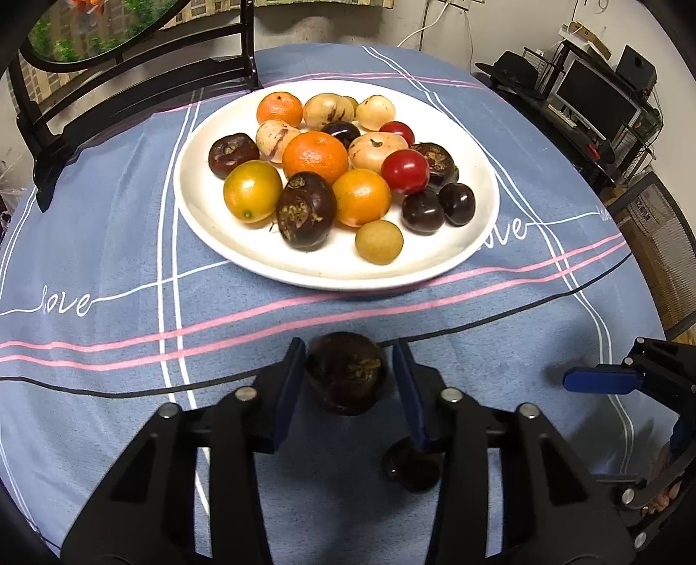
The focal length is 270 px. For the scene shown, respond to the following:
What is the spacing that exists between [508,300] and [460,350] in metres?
0.053

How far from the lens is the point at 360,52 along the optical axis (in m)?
0.353

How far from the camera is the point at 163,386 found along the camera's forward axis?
0.387 ft

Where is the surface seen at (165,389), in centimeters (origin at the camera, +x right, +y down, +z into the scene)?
(-10.5, 6.6, 11.8)

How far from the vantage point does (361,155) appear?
7.04 inches

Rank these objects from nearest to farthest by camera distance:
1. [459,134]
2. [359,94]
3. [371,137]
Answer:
[371,137]
[459,134]
[359,94]

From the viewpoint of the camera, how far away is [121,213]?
0.166 m

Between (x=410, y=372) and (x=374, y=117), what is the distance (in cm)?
22.2

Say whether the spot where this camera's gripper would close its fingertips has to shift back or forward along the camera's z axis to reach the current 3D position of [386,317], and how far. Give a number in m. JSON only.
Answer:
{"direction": "forward", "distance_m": 0.024}

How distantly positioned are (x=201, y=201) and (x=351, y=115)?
14.9 centimetres

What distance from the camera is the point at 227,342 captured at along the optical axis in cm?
13.7

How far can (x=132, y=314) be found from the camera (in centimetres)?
13.4

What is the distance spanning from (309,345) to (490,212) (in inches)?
5.85

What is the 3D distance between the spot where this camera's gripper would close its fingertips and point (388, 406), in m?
0.042

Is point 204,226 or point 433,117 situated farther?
point 433,117

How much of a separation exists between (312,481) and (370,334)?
0.090 meters

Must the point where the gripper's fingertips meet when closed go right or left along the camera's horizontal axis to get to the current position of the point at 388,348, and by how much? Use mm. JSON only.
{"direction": "right", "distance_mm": 23}

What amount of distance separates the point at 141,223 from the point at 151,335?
0.097 meters

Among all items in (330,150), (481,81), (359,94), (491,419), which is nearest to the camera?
(491,419)

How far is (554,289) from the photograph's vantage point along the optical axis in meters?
0.170

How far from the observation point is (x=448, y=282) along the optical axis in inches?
6.63

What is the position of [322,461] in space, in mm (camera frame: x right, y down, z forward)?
(-13, 96, 113)

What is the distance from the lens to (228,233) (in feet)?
0.496

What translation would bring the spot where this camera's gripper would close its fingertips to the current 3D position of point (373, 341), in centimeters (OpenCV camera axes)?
(1.4, -0.1, 0.4)

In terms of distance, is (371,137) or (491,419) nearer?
(491,419)

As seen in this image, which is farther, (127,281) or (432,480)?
(127,281)

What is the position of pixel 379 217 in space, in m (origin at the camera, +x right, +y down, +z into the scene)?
(0.020, -0.035, 0.158)
